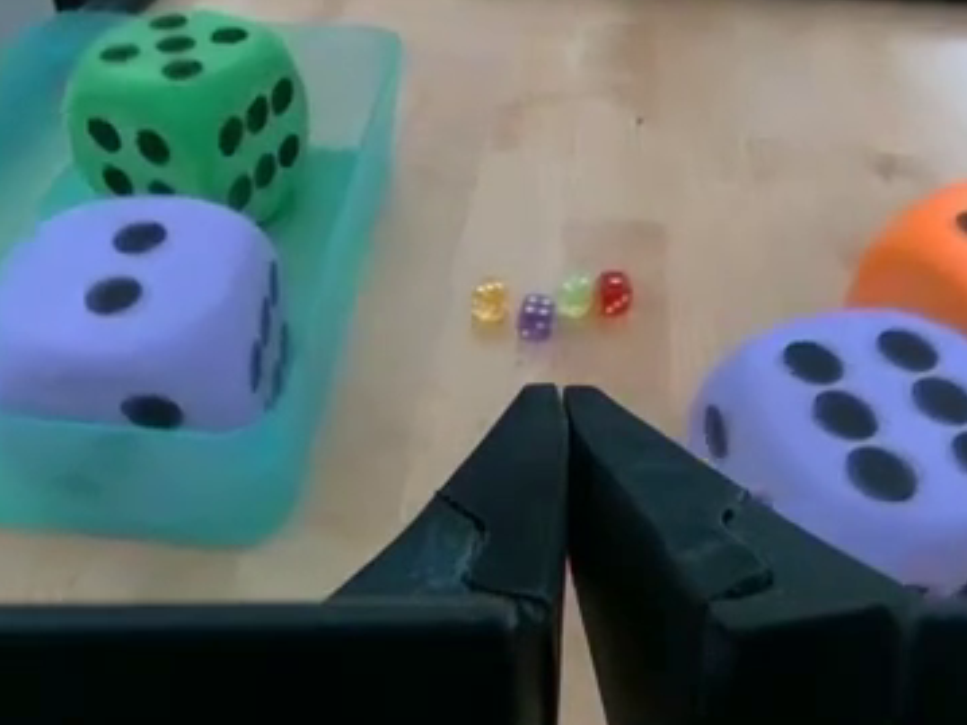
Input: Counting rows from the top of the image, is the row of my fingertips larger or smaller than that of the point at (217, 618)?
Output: The row number is smaller for the fingertips.
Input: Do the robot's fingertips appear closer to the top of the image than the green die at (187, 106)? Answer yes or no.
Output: No.
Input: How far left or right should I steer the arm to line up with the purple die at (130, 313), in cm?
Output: Roughly 11.2 centimetres left.
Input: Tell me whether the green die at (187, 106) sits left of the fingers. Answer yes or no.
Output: Yes.
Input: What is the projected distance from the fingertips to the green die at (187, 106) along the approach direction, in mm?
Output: 250 millimetres in the pointing direction.
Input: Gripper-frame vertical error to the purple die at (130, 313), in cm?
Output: Go 4.5 centimetres down.
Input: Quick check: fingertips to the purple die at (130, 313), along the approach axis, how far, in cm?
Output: About 13.5 centimetres along the axis.
